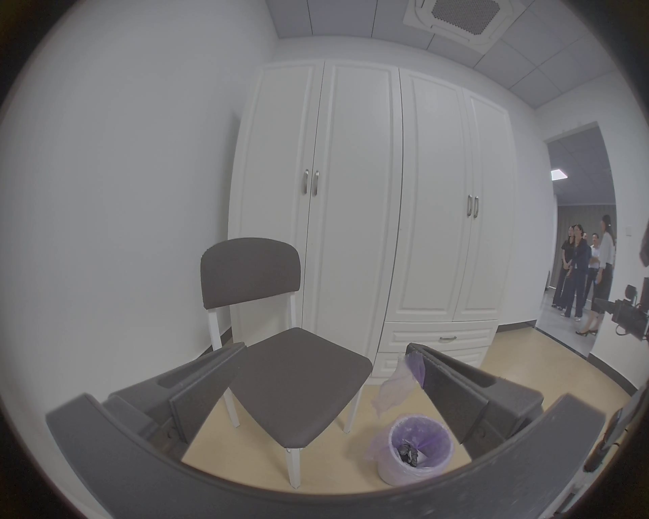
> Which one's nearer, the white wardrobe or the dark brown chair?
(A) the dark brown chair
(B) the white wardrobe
(A) the dark brown chair
